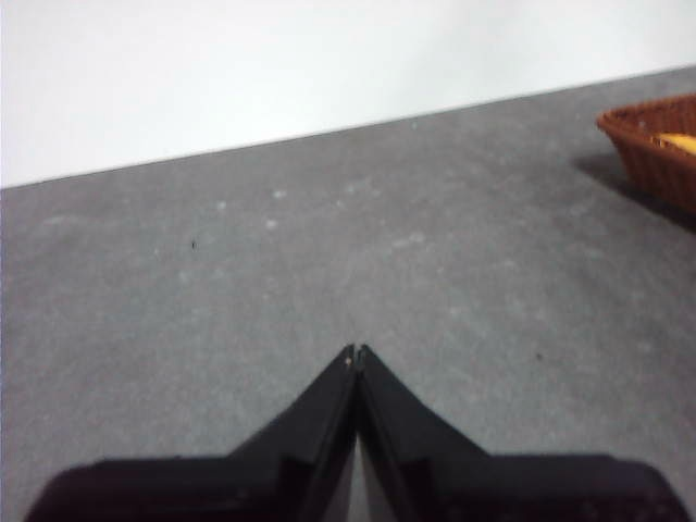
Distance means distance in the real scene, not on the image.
(1) How far do you reckon point [621, 358] is from point [369, 352]?
Solution: ~23.6cm
(2) checking depth order, point [361, 226] or point [645, 373] nearer the camera?
Solution: Point [645, 373]
(3) Camera-to-point [589, 204] range?
Solution: ~46.7cm
